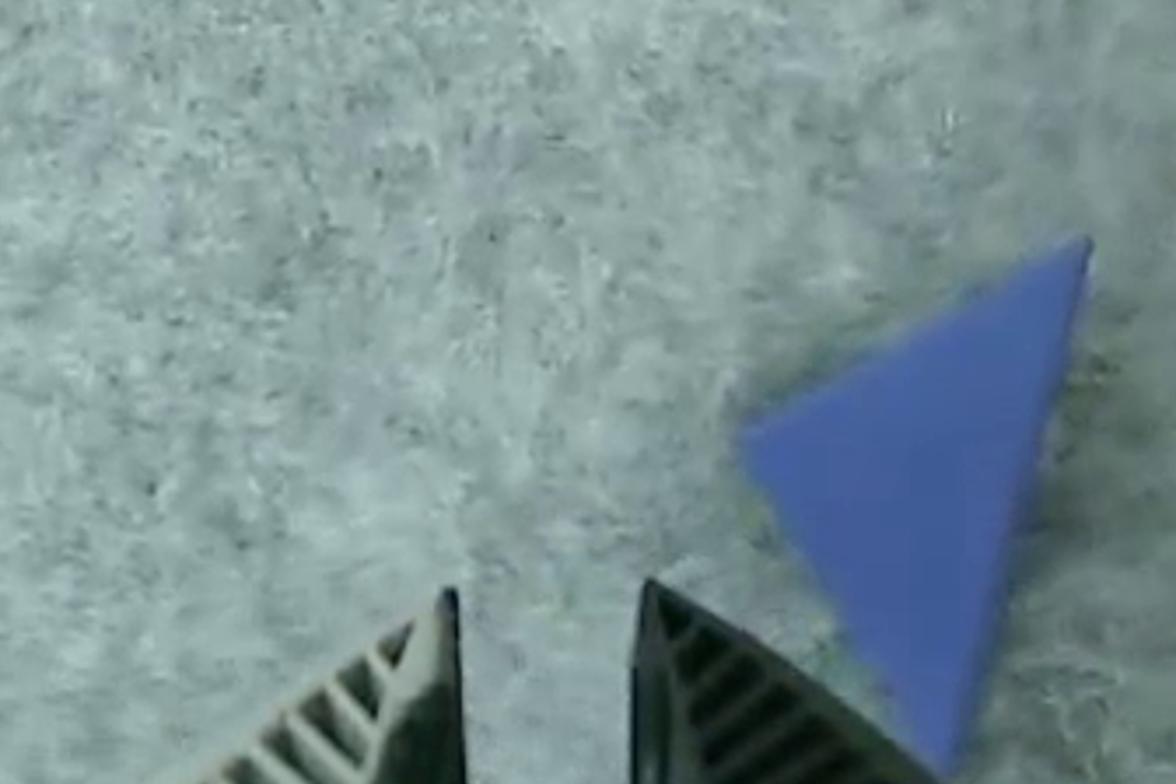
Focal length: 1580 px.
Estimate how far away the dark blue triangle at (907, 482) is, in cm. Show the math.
Physical span ≈ 3.4 cm
Endpoints: (744, 442), (1029, 513)
Span in the image = √((1029 - 744)² + (513 - 442)²) = 294 px
Distance from the camera = focal length · physical span / span in the image = 1580 · 3.4 / 294 = 18.3 cm
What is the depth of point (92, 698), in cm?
19.5
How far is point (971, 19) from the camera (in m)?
0.203
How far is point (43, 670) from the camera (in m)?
0.195
